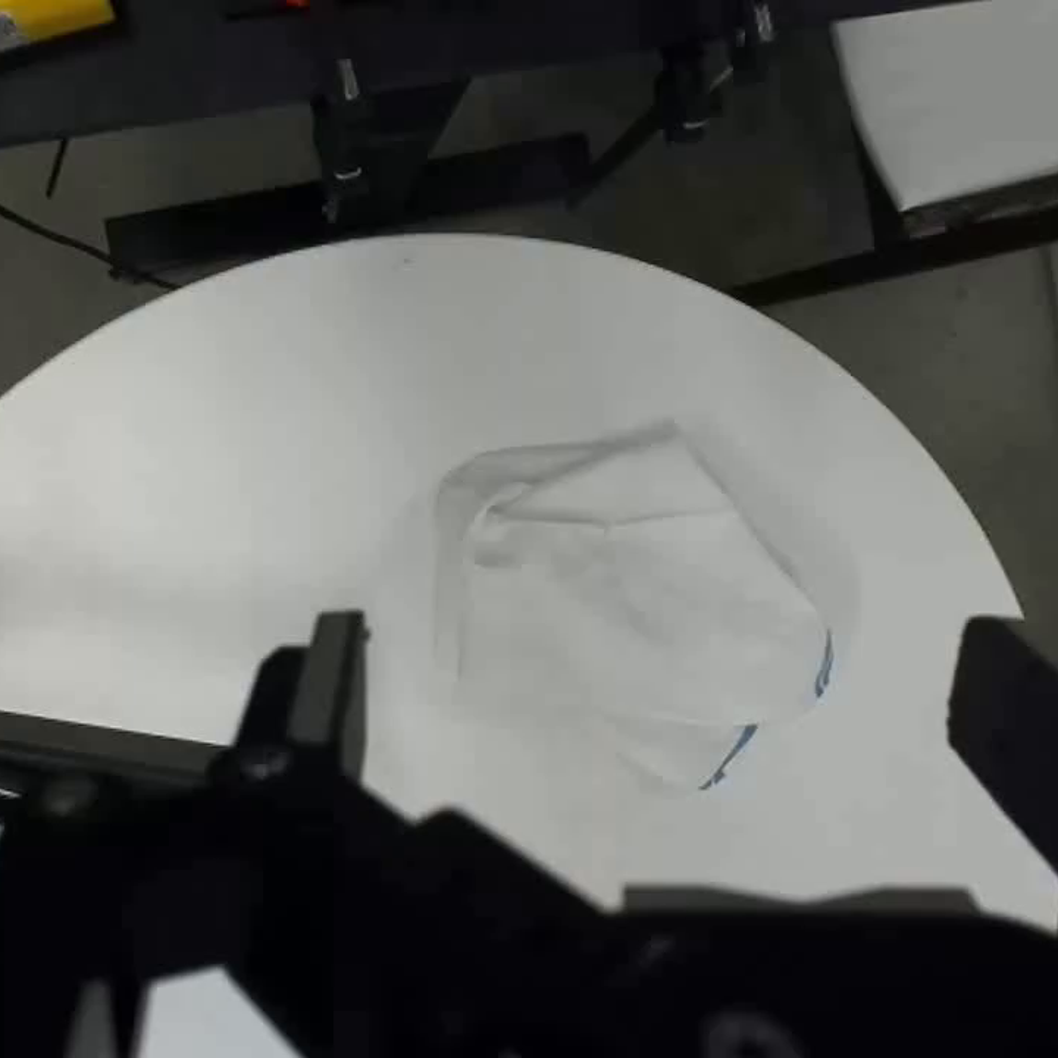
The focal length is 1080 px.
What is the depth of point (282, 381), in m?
0.695
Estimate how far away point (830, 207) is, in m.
1.621
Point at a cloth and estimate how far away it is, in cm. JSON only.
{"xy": [631, 622], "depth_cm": 67.4}
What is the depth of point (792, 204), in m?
1.611
